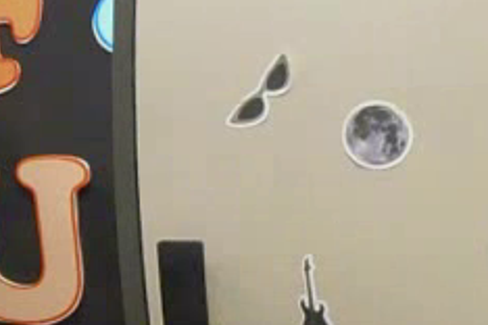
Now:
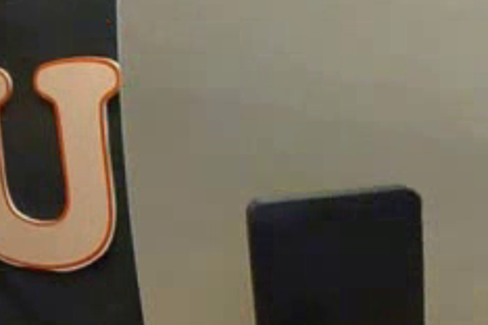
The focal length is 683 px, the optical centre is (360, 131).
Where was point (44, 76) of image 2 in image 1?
[25, 168]
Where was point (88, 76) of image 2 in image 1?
[62, 170]
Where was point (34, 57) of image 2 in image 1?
[16, 152]
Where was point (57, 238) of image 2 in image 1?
[34, 299]
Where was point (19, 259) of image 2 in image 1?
[1, 315]
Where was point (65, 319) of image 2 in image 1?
out of view
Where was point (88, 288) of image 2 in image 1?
out of view
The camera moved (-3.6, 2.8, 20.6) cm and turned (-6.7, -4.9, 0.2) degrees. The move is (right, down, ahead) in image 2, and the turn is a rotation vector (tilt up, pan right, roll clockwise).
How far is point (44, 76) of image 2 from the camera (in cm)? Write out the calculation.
In image 1: (25, 168)
Lens distortion: too large to triangulate
Depth by eye ≈ 74.2 cm
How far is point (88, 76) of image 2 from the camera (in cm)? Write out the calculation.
In image 1: (62, 170)
Lens distortion: too large to triangulate
Depth by eye ≈ 73.1 cm
